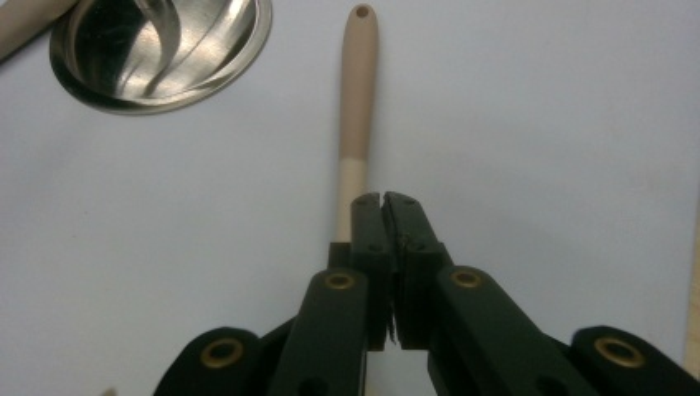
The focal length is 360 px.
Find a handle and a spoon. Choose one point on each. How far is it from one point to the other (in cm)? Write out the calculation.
Handle: at (360, 42), depth ≈ 22.2 cm
Spoon: at (147, 53), depth ≈ 23.1 cm
Difference across the image ≈ 13.8 cm
Depth difference = 23.1 - 22.2 = 0.9 cm
Straight-line distance = √(difference across the image² + depth difference²) = √(13.8² + 0.9²) = 13.8 cm
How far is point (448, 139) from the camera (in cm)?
20.5
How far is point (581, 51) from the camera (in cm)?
22.4
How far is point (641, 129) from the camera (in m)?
0.203
